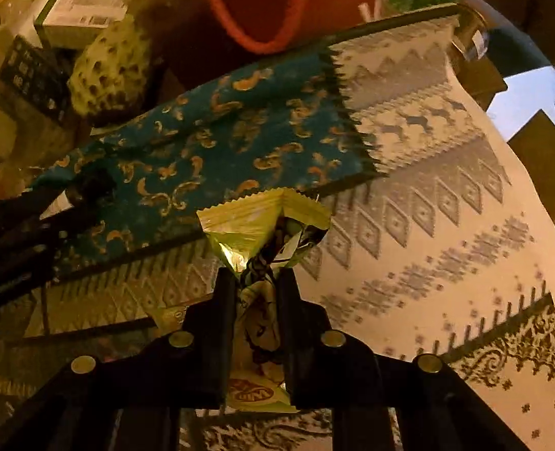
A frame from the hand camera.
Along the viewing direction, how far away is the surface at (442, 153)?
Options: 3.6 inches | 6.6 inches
6.6 inches
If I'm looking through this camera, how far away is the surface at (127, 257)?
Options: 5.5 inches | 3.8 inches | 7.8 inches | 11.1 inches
7.8 inches
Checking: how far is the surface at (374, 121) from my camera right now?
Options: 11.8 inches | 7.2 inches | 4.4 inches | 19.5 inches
7.2 inches
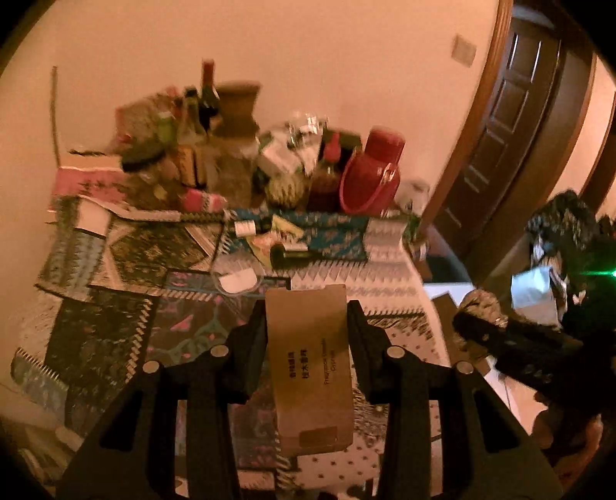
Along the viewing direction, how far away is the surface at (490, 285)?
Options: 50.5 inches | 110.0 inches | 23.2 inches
50.5 inches
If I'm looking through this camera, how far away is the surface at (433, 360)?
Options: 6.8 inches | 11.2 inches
11.2 inches
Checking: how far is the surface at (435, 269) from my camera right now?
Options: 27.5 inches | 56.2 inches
56.2 inches
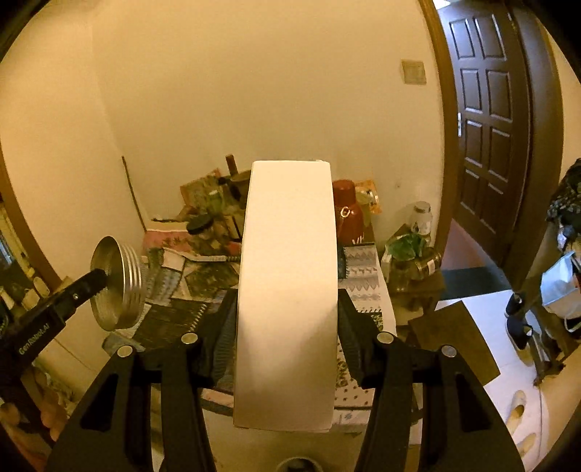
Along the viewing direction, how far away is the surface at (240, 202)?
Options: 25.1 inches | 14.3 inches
25.1 inches
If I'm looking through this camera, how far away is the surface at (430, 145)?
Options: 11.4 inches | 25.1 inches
25.1 inches
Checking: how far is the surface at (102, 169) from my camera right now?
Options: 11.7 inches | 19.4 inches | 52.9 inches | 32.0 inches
32.0 inches
